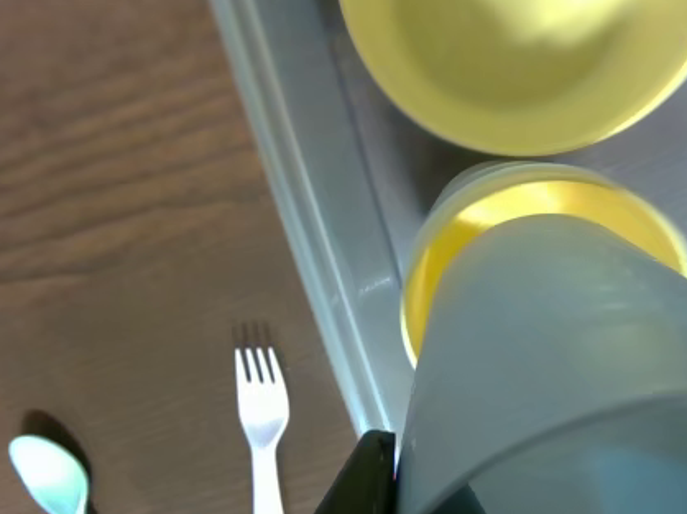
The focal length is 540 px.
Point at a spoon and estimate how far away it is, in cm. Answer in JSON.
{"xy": [48, 467], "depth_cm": 27.9}
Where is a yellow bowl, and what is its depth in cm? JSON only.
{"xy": [526, 61], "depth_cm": 20.1}
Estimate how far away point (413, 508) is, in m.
0.068
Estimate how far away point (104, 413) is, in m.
0.279
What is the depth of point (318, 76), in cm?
22.9
